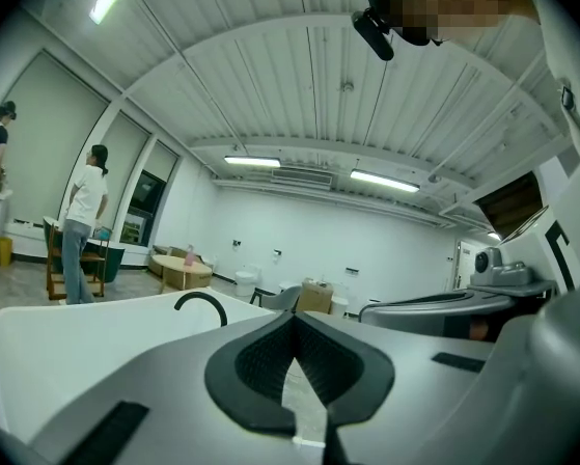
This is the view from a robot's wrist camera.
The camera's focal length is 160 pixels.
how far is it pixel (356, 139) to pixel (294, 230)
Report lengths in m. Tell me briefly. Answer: Around 2.28 meters, point to point.
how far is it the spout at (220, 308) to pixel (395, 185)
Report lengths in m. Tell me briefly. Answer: Around 2.78 meters, point to point.
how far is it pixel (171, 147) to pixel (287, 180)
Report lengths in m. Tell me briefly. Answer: Around 2.52 meters, point to point.
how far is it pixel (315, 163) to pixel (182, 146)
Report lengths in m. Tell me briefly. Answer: Around 2.84 meters, point to point.
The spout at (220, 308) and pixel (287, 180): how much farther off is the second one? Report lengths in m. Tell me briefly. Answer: 2.76 meters farther.
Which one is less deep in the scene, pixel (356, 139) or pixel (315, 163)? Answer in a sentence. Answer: Pretty sure it's pixel (356, 139).
